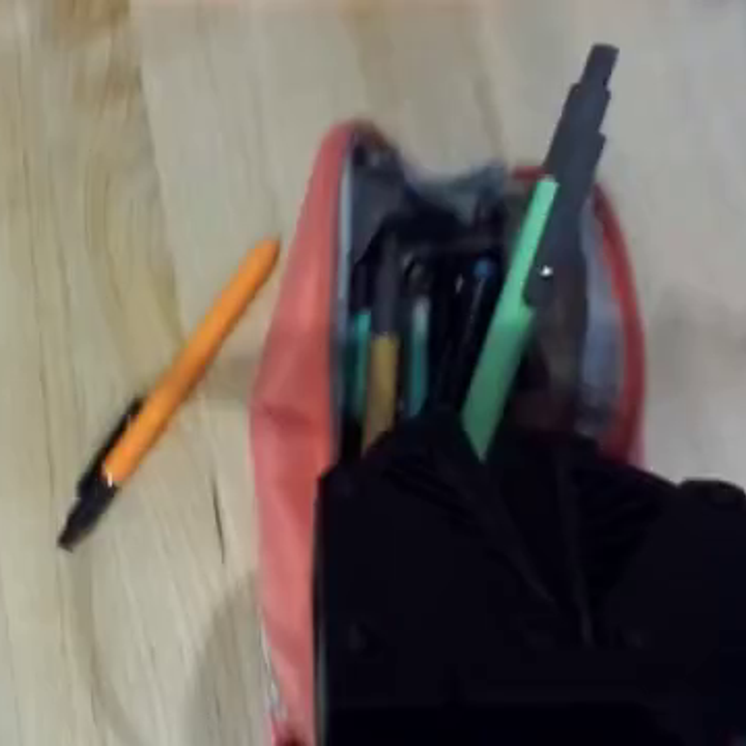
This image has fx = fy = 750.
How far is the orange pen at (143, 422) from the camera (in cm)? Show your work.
Actual size ≈ 14.3 cm
Edge pixels: (59, 542), (272, 239)
Size in the image = √((272 − 59)² + (542 − 239)²) = 370 px
Depth = focal length × actual size ÷ size in the image = 750 × 14.3 ÷ 370 = 29.0 cm
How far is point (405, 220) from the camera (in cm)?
25.5
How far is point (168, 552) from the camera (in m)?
0.290
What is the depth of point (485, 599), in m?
0.129
